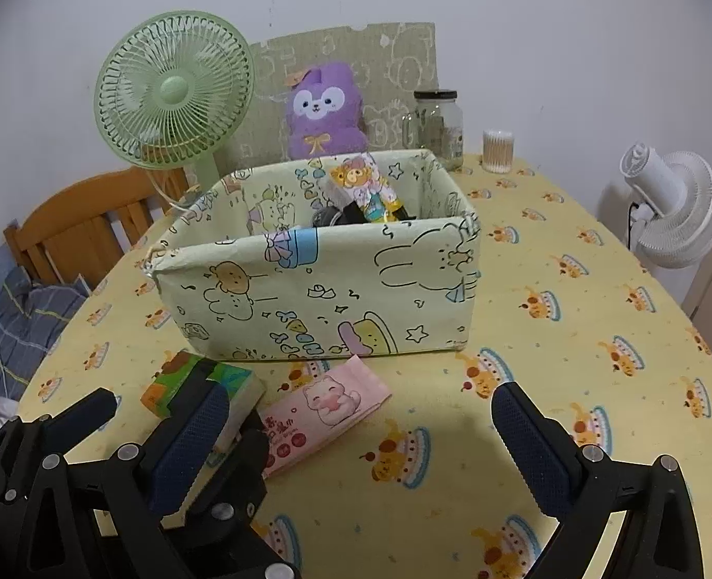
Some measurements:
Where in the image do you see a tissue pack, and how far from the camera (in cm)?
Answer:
[174, 380], 17.7 cm
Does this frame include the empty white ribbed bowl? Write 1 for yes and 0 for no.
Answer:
0
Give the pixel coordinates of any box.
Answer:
[321, 291]
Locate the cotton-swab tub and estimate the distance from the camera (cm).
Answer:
[497, 150], 45.7 cm
